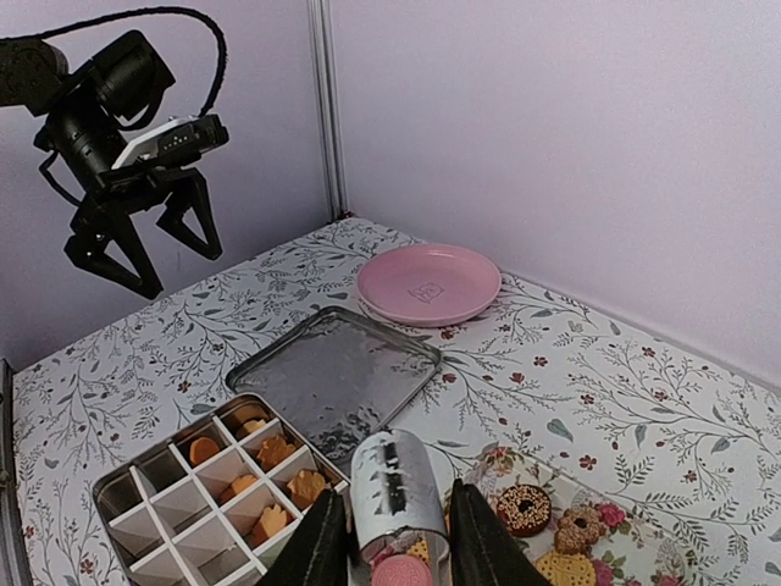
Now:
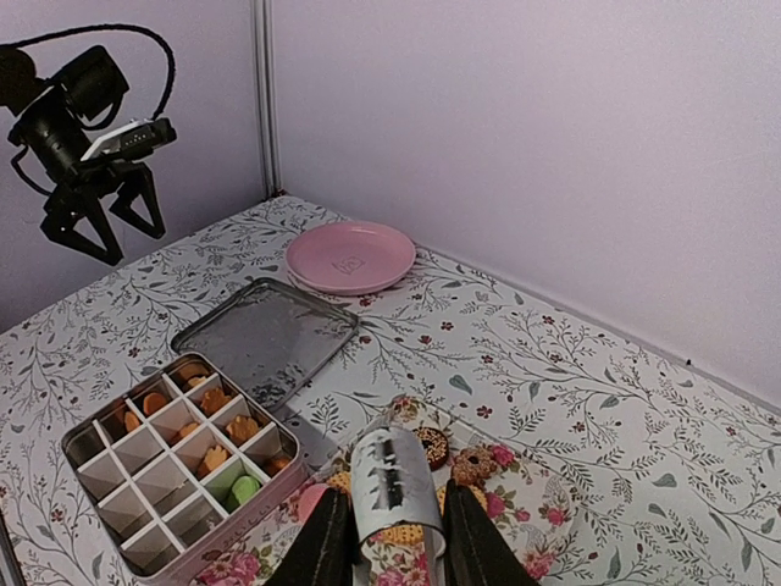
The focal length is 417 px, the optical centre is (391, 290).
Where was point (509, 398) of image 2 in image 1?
[614, 445]
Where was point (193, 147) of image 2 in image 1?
[251, 162]
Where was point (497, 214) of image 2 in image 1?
[589, 233]
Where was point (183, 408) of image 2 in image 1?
[237, 458]
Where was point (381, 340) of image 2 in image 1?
[467, 378]
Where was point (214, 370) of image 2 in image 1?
[273, 414]
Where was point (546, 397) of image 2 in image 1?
[653, 442]
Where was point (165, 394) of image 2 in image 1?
[216, 440]
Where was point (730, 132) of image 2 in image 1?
out of view
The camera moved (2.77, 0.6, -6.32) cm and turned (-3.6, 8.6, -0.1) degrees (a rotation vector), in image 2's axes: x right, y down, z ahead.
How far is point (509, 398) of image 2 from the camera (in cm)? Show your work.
Match in image 1: (614, 445)
Lens distortion: too large to triangulate
Estimated depth ≈ 43.7 cm
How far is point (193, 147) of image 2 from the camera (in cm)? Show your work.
Match in image 1: (251, 162)
Lens distortion: too large to triangulate
Estimated depth ≈ 71.9 cm
